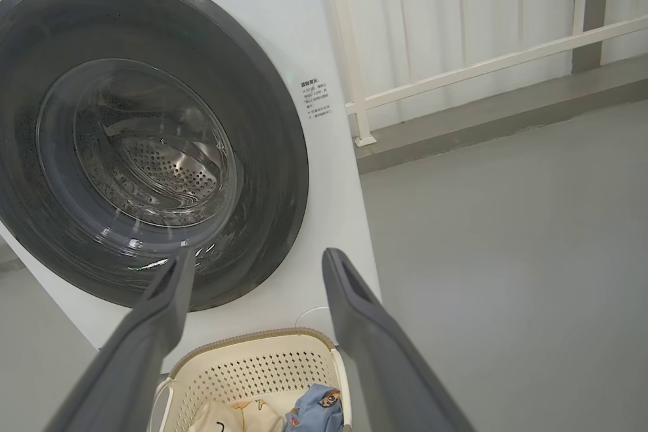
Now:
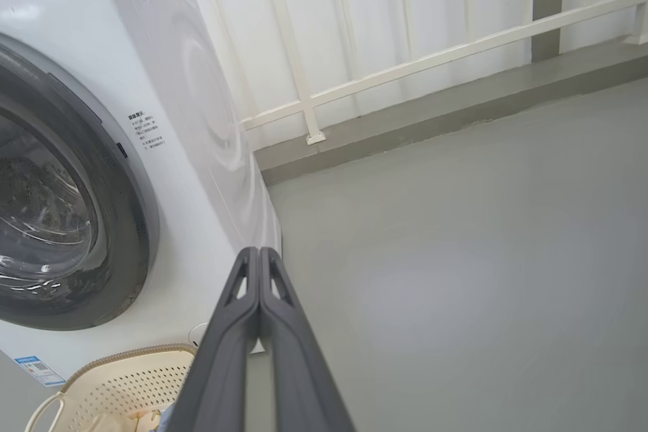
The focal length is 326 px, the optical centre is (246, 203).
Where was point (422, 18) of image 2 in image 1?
[477, 27]
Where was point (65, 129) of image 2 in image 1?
[249, 91]
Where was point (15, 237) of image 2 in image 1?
[127, 216]
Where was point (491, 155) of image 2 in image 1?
[553, 156]
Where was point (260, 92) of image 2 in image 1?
hidden
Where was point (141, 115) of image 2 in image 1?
[314, 82]
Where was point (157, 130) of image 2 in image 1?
[326, 99]
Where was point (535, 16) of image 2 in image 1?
[585, 27]
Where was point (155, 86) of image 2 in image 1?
[333, 54]
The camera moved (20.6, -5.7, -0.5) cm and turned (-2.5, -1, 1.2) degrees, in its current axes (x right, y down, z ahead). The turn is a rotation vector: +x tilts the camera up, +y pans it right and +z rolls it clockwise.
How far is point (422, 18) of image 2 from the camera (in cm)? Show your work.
In image 1: (477, 27)
Lens distortion: too large to triangulate
Depth ≈ 98.3 cm
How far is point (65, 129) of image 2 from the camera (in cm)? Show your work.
In image 1: (249, 91)
Lens distortion: small
Without the rotation = (249, 91) rotated by (2.5, 1, -1.2) degrees = (252, 75)
Parallax in x = 252 − 65 = 187 px
Pixels from centre = 252 − 246 = 6 px
Depth = (focal length × move right − pixels from centre × move ahead) / parallax = (326 × 20.6 − 6 × (-0.5)) / 187 = (6715.6 − (-3)) / 187 = 6718.6 / 187 = 35.9 cm
